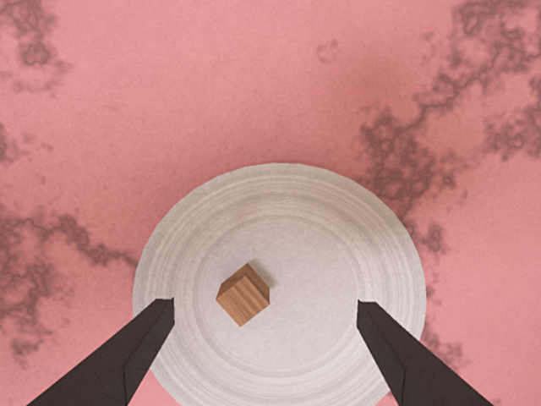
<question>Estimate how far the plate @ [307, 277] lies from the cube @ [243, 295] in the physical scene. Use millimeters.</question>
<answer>57 millimeters</answer>
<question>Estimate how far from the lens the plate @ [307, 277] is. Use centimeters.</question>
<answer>23.9 centimeters</answer>
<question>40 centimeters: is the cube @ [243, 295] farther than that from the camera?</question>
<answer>no</answer>
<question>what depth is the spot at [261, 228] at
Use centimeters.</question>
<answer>23.2 centimeters</answer>
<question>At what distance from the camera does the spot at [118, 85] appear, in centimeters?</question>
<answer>21.9 centimeters</answer>
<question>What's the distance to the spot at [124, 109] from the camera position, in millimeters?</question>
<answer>221 millimeters</answer>
